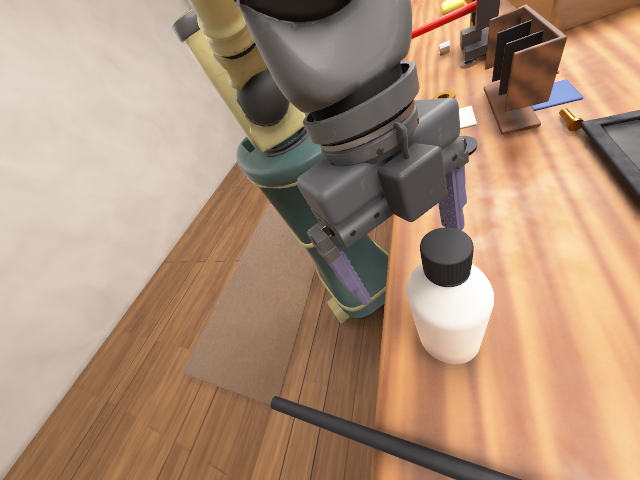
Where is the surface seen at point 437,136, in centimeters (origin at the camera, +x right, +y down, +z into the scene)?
(7.6, -6.7, 14.5)

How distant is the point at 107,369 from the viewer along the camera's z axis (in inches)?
72.94

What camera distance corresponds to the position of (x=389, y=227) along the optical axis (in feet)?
5.126

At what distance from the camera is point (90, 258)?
6.757 feet

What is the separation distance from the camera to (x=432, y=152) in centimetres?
12.4

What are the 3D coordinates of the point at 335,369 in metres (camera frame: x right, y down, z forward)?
(0.079, 0.660, 1.146)

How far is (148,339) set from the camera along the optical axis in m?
1.873

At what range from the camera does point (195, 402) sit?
4.430 ft

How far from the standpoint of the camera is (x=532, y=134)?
1.421ft

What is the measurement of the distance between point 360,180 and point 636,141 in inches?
19.74

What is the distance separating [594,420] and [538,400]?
3.7 cm

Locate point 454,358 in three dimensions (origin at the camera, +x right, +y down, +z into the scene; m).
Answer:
(0.147, 0.130, 0.246)

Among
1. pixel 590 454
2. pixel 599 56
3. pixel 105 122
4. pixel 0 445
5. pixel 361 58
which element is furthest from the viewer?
pixel 105 122

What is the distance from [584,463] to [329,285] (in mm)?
912

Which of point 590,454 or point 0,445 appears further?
point 0,445

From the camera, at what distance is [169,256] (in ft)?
8.576

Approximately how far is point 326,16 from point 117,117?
3231mm

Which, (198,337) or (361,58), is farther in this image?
(198,337)

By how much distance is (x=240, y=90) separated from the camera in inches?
18.38

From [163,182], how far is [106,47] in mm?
1345

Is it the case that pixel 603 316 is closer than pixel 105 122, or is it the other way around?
pixel 603 316

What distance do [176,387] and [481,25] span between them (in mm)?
2258

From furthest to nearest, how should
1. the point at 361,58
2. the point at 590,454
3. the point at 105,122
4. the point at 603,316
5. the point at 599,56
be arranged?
the point at 105,122 → the point at 599,56 → the point at 603,316 → the point at 590,454 → the point at 361,58
